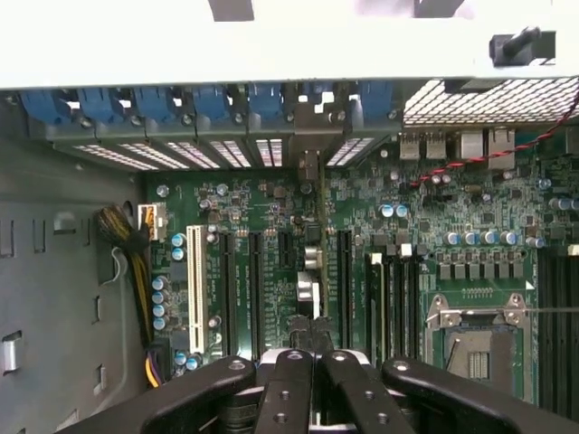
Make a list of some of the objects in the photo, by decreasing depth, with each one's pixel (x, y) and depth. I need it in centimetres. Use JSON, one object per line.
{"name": "black memory slot", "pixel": [413, 311], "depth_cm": 25.0}
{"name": "black memory slot", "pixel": [230, 344], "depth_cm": 24.7}
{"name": "black memory slot", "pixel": [256, 268], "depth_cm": 24.7}
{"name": "black memory slot", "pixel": [400, 266], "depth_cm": 24.7}
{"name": "green motherboard", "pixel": [441, 271], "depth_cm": 24.6}
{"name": "blue capacitor", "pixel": [180, 358], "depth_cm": 24.5}
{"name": "blue capacitor", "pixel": [401, 211], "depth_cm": 24.4}
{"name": "black memory slot", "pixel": [344, 238], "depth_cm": 24.3}
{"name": "blue capacitor", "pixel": [178, 240], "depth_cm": 24.2}
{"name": "blue capacitor", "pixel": [178, 253], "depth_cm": 24.1}
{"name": "white expansion slot", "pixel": [195, 234], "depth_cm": 23.6}
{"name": "black cable bundle", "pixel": [113, 226], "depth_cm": 17.9}
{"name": "blue plastic clip", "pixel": [314, 90], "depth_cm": 13.4}
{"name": "blue plastic clip", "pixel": [265, 100], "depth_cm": 12.9}
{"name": "blue plastic clip", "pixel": [212, 102], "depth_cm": 12.9}
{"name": "blue plastic clip", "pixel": [49, 107], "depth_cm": 12.8}
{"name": "blue plastic clip", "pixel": [375, 96], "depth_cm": 12.8}
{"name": "blue plastic clip", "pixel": [157, 104], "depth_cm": 12.8}
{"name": "blue plastic clip", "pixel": [102, 105], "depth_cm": 12.8}

